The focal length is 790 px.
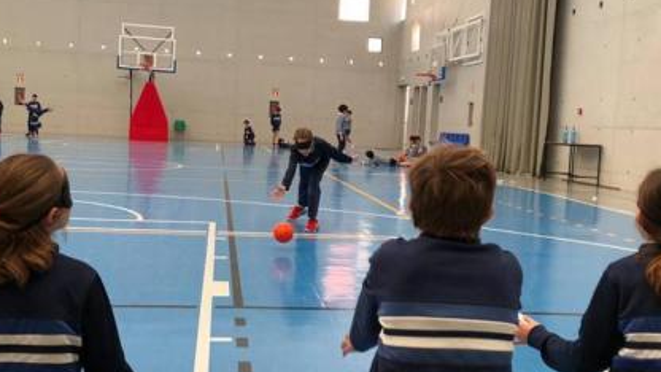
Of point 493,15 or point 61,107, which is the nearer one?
point 493,15

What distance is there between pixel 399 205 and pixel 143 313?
7.42 m

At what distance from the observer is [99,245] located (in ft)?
24.2

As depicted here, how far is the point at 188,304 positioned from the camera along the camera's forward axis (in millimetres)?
5360

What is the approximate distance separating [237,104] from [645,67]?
2028cm

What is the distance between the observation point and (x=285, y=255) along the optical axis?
748cm

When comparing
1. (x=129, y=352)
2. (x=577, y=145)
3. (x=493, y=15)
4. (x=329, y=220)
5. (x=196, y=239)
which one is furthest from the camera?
(x=493, y=15)

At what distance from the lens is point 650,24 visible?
15.9 metres

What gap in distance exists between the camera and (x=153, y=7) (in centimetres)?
3261

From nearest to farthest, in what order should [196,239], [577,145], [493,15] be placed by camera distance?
1. [196,239]
2. [577,145]
3. [493,15]

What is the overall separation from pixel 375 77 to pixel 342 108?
1192 cm

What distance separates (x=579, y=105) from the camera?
19162 mm

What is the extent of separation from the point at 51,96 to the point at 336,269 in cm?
2810

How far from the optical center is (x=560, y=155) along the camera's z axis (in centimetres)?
2003

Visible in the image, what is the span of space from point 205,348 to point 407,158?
17856 mm

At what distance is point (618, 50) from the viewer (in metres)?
17.2

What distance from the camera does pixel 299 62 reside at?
33826mm

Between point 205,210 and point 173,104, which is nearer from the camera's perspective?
point 205,210

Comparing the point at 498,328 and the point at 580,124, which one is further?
the point at 580,124

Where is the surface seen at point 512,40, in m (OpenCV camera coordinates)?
(4.87, -3.89, 21.45)

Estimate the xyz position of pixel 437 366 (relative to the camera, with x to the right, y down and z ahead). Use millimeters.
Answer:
(265, 447, 1963)

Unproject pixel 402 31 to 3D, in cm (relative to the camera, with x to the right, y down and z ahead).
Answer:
(310, -666, 3428)

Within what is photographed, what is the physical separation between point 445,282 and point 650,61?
1536 centimetres
